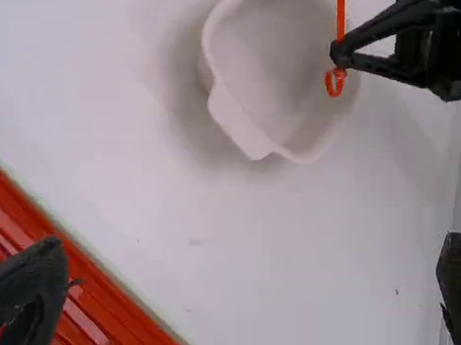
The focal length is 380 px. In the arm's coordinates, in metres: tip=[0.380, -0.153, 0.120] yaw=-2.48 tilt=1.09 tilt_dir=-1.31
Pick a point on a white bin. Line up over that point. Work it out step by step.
White bin: at (244, 123)
Going straight down, the gripper lands at: (91, 291)
Gap right in the picture ≈ 0.076 m
Gap up in the picture ≈ 0.108 m
Picture right, in the arm's axes = (cos(yaw), sin(yaw)) = (cos(-2.48), sin(-2.48)) = (-0.789, -0.614)
Picture up, in the arm's axes = (-sin(yaw), cos(yaw)) = (0.614, -0.789)
Move = gap right · picture right + gap up · picture up = 0.076 · (-0.789, -0.614) + 0.108 · (0.614, -0.789) = (0.006, -0.132) m
Target = tip + move = (0.380, -0.153) + (0.006, -0.132) = (0.386, -0.285) m
Distance to move = √(0.006² + (-0.132)²) = 0.132 m
Lined up before the move (within 0.02 m)? 0.132 ≥ 0.02, so no
